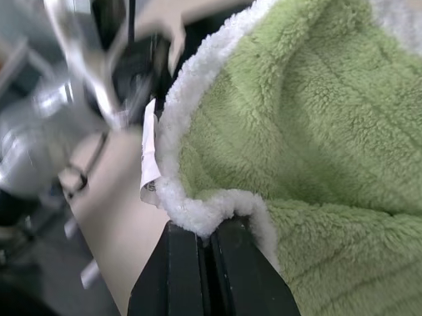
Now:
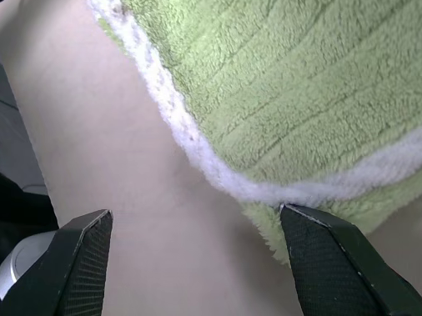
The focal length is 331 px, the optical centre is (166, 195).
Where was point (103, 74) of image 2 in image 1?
hidden
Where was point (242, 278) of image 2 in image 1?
out of view
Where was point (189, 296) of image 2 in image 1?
out of view
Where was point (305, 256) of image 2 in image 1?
on the gripper
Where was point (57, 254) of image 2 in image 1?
on the gripper
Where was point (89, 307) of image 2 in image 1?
on the gripper
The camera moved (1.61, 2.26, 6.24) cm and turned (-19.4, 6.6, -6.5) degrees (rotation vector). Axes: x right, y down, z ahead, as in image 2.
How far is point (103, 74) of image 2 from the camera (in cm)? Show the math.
In image 1: hidden, so can't triangulate
Depth by eye ≈ 19.2 cm
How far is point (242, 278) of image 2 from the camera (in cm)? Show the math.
In image 1: out of view, so can't triangulate
Depth by eye ≈ 11.6 cm
